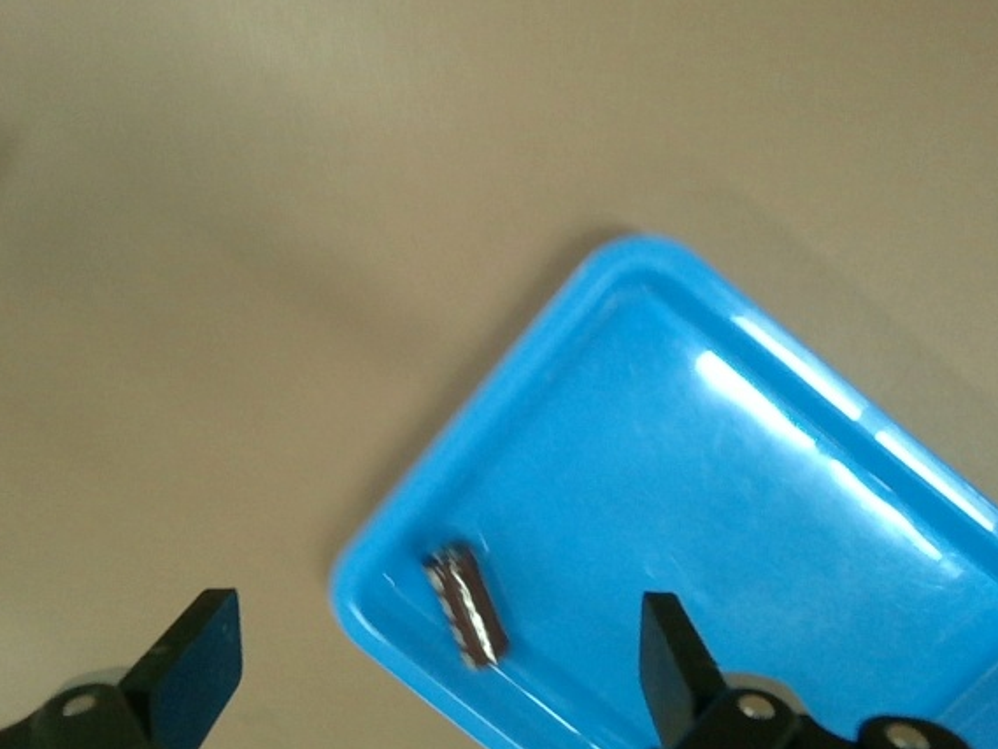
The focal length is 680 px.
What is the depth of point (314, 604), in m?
0.391
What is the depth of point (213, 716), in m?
0.137
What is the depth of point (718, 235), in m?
0.342
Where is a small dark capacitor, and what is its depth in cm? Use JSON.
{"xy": [469, 606], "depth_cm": 35.7}
